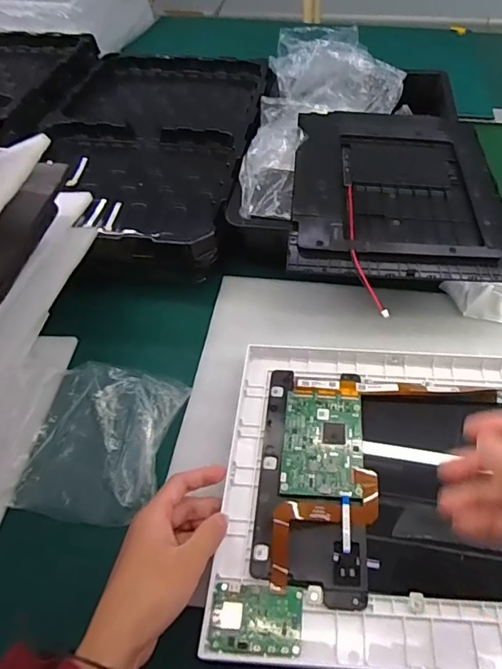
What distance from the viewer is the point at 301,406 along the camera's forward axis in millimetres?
464

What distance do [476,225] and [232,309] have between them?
28.5 centimetres

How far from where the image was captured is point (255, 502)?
0.426 meters

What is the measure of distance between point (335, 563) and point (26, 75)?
81.1cm

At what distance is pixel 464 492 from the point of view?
28.9 centimetres

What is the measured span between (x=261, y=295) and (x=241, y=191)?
12.9 centimetres

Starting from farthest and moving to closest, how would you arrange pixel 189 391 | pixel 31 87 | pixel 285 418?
pixel 31 87 → pixel 189 391 → pixel 285 418

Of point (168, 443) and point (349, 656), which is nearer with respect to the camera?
point (349, 656)

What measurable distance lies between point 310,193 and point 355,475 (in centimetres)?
29.6

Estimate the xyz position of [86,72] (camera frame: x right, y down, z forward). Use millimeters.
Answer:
(-267, -430, 777)

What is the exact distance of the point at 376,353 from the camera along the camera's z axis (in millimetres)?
492

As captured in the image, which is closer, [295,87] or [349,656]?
[349,656]

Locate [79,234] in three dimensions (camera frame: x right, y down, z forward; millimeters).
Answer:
(-175, -106, 515)

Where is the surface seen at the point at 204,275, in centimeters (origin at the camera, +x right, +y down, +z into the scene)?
(-5.6, -7.7, 61.1)

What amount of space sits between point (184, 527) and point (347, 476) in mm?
138

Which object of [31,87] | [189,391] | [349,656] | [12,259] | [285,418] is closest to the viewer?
[349,656]

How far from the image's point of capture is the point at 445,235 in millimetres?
489

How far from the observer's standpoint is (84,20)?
0.891 metres

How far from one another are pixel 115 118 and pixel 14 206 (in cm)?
41.9

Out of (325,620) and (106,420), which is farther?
(106,420)

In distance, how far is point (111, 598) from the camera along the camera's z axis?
0.340 m

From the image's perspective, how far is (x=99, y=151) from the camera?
685 millimetres

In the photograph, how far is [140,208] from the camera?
1.991ft
